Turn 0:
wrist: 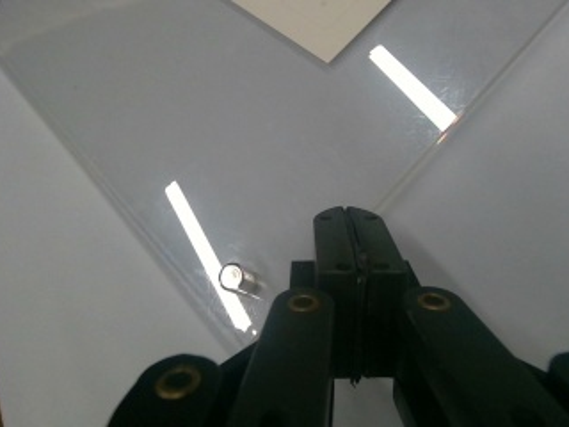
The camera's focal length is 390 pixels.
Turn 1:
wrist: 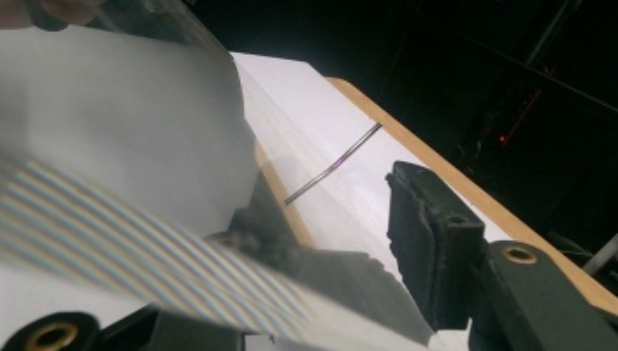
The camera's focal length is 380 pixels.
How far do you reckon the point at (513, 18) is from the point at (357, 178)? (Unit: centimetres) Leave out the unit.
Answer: 162.3
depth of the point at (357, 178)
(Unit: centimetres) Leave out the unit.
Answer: 40.4
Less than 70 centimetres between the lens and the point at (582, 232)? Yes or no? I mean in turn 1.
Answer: no
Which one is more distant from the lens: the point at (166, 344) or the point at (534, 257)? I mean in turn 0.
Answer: point at (166, 344)
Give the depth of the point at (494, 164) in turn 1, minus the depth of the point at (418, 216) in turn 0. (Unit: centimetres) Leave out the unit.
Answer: 185.7
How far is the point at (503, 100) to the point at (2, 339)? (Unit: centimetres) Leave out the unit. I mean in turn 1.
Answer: 206.2
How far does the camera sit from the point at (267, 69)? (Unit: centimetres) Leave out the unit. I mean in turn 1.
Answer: 58.8
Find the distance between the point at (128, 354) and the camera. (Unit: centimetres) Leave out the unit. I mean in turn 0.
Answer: 12.3
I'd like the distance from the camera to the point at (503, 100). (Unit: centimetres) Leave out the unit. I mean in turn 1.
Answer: 186.6
